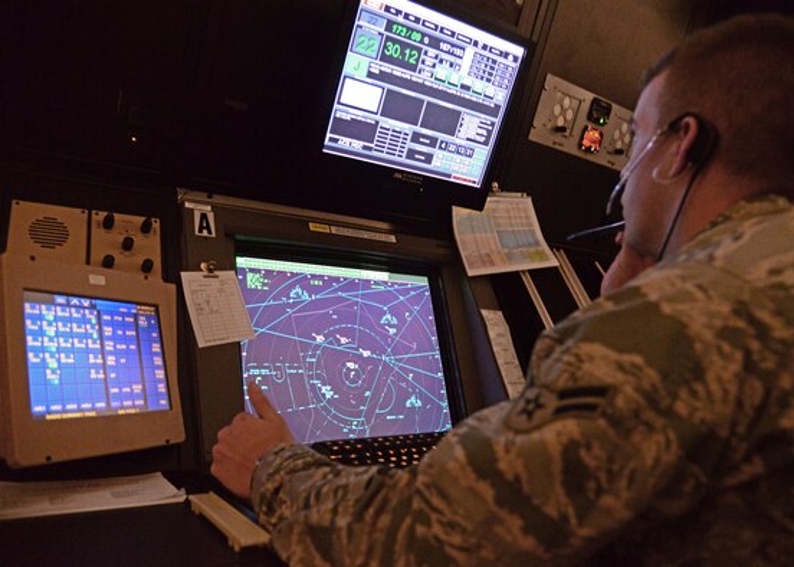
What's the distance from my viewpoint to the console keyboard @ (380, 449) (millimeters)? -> Roughly 2051 mm.
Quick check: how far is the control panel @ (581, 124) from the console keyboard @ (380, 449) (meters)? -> Roughly 1.46 m.
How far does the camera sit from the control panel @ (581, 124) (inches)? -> Roughly 120 in.
